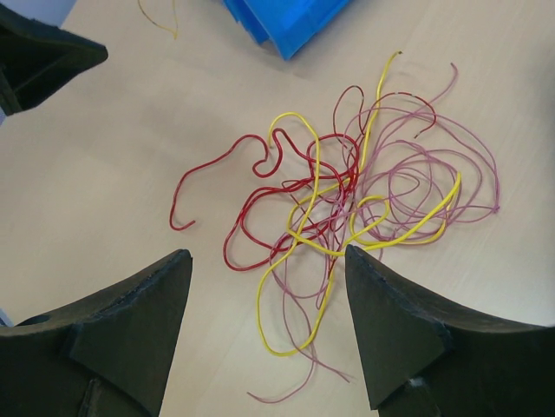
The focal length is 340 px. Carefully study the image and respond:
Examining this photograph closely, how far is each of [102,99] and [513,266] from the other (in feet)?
1.617

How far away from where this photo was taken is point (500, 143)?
0.273 m

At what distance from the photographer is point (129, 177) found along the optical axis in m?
0.404

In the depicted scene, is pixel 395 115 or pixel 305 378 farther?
pixel 395 115

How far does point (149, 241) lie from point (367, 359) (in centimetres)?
31.1

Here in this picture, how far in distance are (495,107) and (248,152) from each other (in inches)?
8.85

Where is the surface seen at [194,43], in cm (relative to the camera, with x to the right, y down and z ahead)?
(-10.4, -20.5, 41.6)

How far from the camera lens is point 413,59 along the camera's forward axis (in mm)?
315

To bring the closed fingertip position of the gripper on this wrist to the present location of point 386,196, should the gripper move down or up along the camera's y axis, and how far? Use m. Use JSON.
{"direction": "up", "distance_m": 0.031}

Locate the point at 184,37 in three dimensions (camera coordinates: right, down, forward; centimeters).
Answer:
(-11.9, -21.6, 42.5)

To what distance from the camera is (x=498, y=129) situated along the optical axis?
0.906ft

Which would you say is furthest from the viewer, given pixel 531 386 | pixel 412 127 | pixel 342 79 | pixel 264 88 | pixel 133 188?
pixel 133 188

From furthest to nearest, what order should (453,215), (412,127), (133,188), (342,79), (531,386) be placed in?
1. (133,188)
2. (342,79)
3. (412,127)
4. (453,215)
5. (531,386)

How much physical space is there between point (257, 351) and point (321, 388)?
6.3 cm

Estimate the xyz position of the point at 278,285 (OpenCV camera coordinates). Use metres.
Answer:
(-0.001, 0.068, 0.312)

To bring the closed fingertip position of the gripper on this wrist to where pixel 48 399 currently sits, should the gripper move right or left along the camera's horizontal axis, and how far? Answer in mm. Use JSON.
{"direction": "left", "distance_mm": 36}

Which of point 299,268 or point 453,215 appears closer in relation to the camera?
point 453,215

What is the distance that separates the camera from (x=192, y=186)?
0.369 metres

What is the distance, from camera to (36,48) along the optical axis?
211mm

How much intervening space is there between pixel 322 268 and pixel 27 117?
49.6 cm

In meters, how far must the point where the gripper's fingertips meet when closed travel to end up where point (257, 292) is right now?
0.161

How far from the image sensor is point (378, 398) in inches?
3.98

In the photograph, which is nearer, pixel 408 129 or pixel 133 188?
pixel 408 129

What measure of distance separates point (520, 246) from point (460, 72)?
0.509ft

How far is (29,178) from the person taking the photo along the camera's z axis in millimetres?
470

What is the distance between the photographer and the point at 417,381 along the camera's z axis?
7.3cm

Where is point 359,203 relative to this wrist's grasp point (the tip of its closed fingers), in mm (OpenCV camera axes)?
(75, -25, 152)
